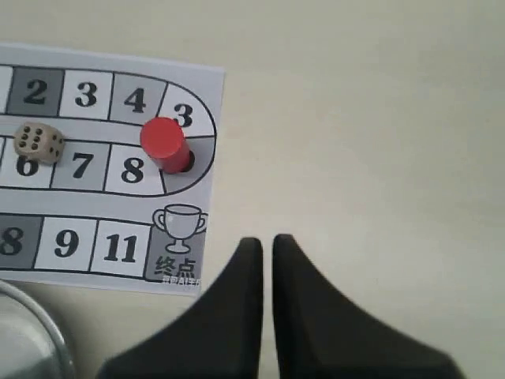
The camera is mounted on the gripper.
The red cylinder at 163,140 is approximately 3.2 cm in width.
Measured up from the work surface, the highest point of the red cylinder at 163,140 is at 5.7 cm.
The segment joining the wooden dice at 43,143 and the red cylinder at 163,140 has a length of 10.4 cm.
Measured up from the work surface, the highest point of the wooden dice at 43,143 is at 3.0 cm.
